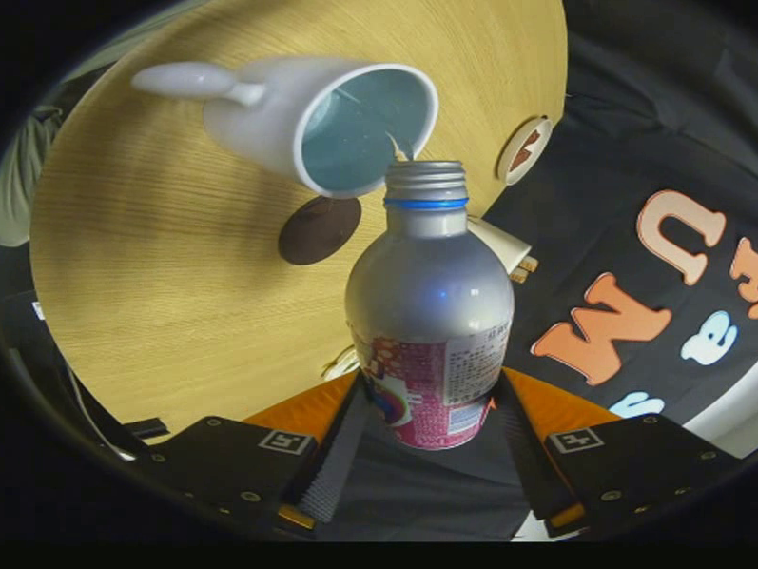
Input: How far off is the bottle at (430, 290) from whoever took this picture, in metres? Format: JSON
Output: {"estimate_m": 0.098}
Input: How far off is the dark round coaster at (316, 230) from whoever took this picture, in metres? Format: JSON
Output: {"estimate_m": 0.282}
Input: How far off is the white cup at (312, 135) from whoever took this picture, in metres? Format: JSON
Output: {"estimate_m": 0.161}
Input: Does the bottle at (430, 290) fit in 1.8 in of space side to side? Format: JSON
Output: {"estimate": false}
